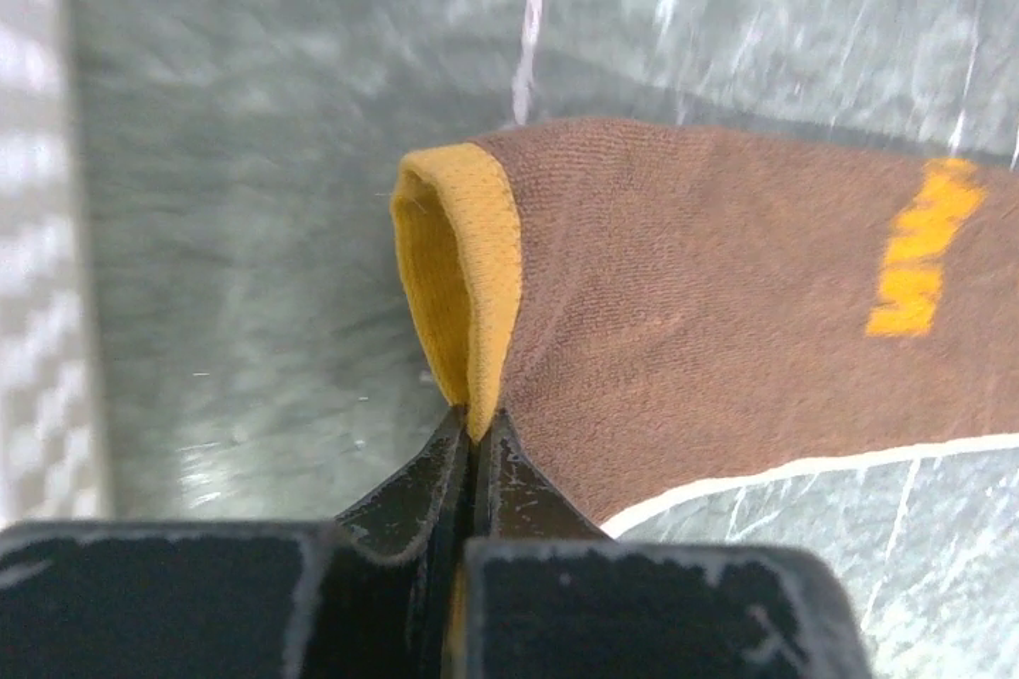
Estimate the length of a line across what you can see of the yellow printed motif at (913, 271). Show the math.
Actual span: about 7.3 cm
Opposite edges: (887, 336), (958, 160)
Span in the image = sqrt((958 - 887)^2 + (336 - 160)^2) = 190 px
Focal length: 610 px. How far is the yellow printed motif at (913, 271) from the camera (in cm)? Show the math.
Distance = focal length * actual span / span in the image = 610 * 7.3 / 190 = 23.4 cm
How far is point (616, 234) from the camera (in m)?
0.183
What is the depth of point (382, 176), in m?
0.159
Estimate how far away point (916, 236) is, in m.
0.238
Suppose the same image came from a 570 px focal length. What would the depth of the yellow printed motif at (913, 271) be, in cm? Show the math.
Distance = focal length * actual span / span in the image = 570 * 7.3 / 190 = 21.9 cm
